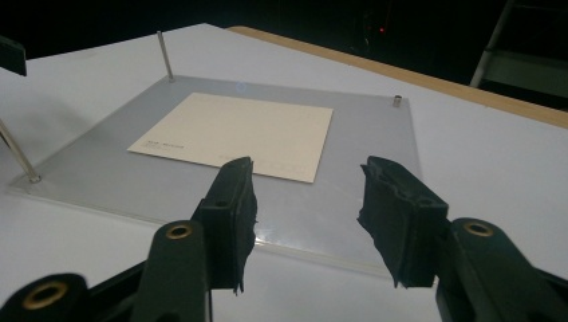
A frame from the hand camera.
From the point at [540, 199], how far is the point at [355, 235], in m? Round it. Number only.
0.16
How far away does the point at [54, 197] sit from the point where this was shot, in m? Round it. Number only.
0.23
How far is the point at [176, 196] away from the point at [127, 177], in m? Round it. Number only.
0.05
